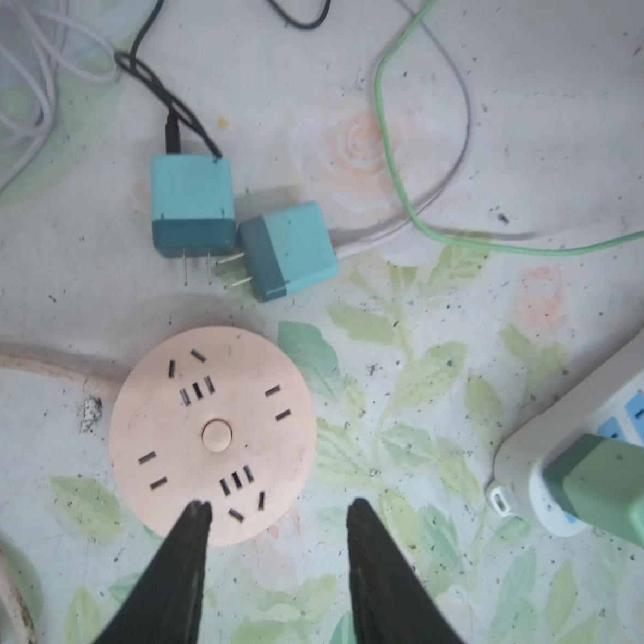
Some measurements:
**From the camera's perspective, does the hand sit right or left of the white power strip?**
Left

**Relative to the gripper's fingertips, which is closer, the green adapter or the black-cabled teal plug near (193, 203)?**
The black-cabled teal plug

**Tell me whether the white-cabled teal plug near (287, 252) needs to go down or up in the image to reach the round pink socket.**
Down

